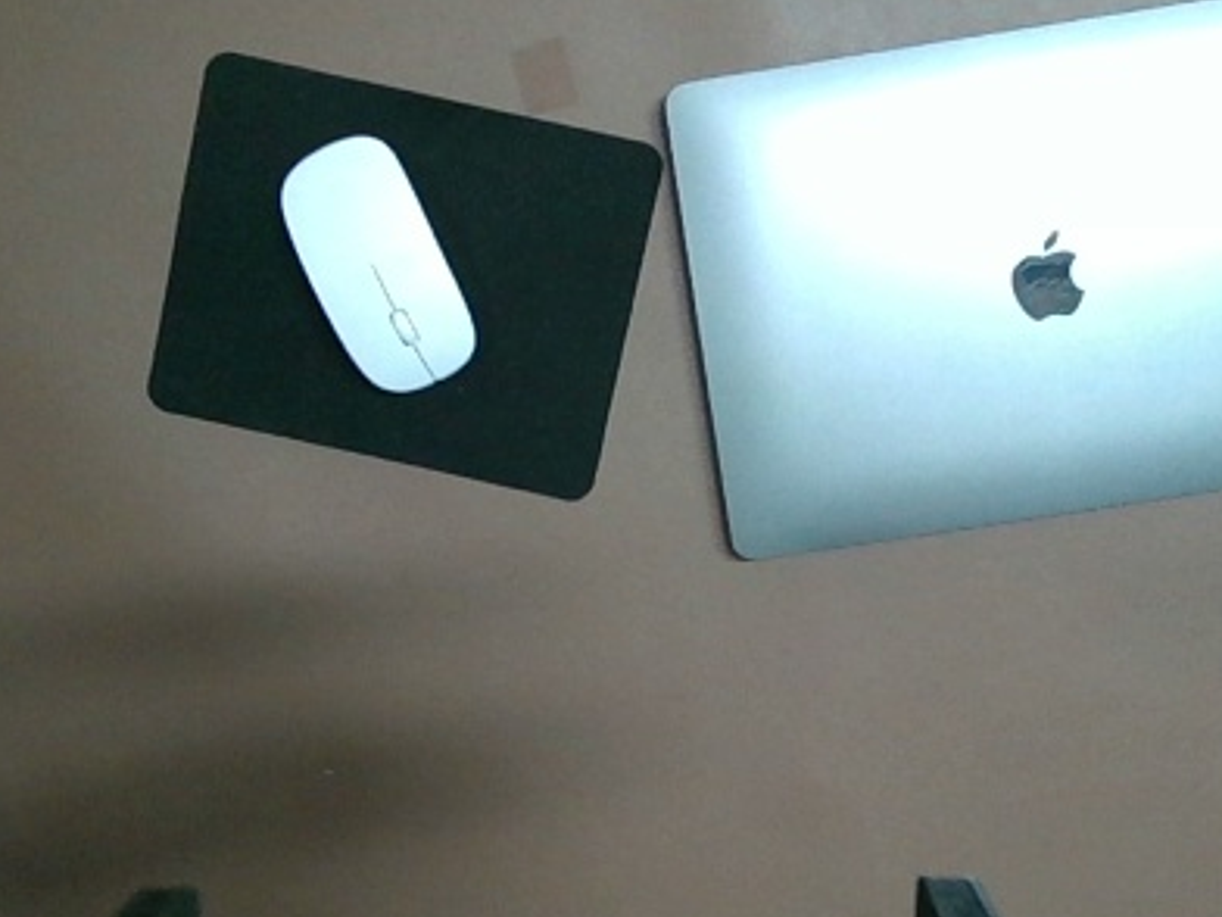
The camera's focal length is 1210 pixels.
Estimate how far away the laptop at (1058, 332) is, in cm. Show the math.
True size ≈ 20.9 cm
Endpoints: (1012, 32), (1085, 507)
Apparent size = √((1085 − 1012)² + (507 − 32)²) = 481 px
Distance from the camera = focal length × true size / apparent size = 1210 × 20.9 / 481 = 52.6 cm
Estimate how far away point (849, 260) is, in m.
0.53
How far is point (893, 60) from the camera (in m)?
0.52
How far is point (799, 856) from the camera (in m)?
0.56
